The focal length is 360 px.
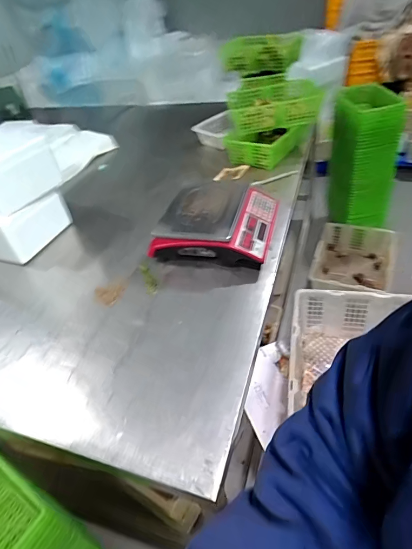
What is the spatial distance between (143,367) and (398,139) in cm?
149.3

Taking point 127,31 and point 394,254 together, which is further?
point 127,31

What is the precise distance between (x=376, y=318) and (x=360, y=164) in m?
0.895

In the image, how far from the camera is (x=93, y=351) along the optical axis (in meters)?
0.820

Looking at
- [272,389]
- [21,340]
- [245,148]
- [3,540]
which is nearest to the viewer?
[3,540]

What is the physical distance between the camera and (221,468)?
2.057 feet

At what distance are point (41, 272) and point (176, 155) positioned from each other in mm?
1075

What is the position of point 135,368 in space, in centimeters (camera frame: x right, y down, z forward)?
(-15.2, 20.4, 78.6)

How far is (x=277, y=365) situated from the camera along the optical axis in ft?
3.527

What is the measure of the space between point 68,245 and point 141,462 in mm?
737

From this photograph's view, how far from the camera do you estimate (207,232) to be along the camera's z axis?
92.0 centimetres

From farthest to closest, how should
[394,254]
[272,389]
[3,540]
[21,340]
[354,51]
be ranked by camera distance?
[354,51] > [394,254] > [272,389] > [21,340] > [3,540]

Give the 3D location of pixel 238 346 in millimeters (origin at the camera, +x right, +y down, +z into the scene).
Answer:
(72, 161, 810)

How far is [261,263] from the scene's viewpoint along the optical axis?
937 millimetres

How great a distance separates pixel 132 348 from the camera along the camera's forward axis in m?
0.819

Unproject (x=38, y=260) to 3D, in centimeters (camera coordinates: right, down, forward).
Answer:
(-50.1, -4.3, 107.5)

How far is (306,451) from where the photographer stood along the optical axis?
34.8cm

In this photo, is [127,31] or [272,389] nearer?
[272,389]

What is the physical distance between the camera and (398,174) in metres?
2.018

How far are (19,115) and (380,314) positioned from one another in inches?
76.43

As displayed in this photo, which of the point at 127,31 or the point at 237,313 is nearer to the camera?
the point at 237,313

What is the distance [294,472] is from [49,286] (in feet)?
2.988

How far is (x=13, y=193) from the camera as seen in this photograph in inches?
38.25
